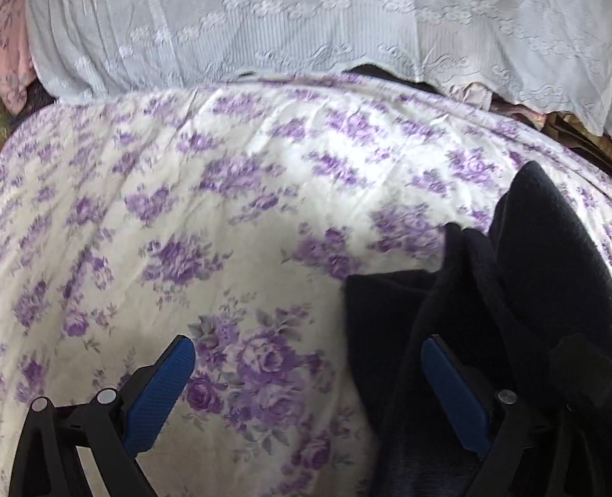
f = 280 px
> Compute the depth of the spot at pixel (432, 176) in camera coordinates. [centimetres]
27.6
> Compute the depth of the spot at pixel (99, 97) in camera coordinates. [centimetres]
46.7
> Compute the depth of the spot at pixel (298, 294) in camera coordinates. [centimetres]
15.3
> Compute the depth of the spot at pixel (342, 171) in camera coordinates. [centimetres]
24.7
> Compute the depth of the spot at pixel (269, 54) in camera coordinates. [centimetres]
41.9
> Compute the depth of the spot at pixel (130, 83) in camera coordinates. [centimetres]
45.3
